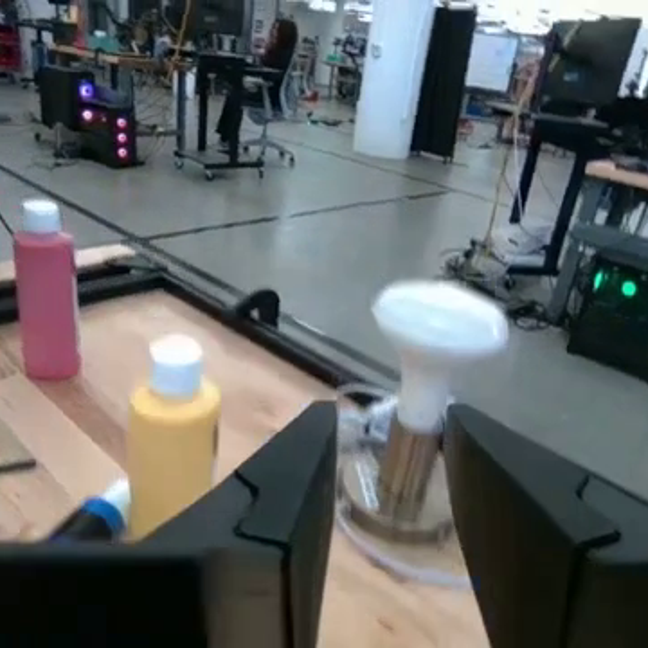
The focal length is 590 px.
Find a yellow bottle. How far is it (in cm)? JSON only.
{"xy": [177, 441], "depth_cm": 30.9}
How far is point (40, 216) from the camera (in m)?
0.496
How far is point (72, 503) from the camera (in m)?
0.418
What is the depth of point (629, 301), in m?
2.622
